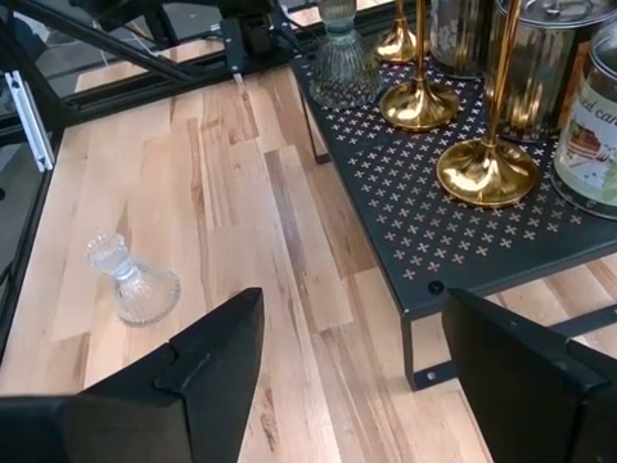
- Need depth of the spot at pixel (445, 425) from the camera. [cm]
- I'd say 32.0cm.
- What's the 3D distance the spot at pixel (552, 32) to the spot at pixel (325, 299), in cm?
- Around 28.2cm.
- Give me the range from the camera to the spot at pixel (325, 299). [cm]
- Close to 41.2cm.
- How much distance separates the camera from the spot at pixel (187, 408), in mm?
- Maybe 58mm.
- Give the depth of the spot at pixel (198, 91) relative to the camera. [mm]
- The depth is 712mm.
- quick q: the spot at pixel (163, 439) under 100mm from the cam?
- yep
